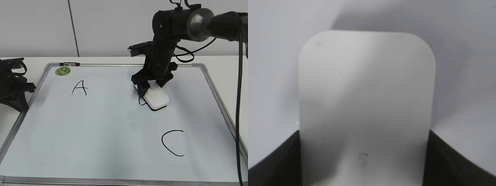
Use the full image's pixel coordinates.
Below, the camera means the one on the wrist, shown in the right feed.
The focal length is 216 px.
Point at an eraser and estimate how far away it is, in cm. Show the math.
Position in the image: (365, 110)
Edges: (299, 120), (430, 121)
Size in pixels = √((430 − 299)² + (121 − 120)²) = 131 px
Real size ≈ 6.0 cm
Distance from the camera = focal length × real size ÷ size in pixels = 216 × 6.0 ÷ 131 = 9.9 cm
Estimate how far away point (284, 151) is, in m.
0.091
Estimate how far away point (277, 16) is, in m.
0.143
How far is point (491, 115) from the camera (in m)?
0.147
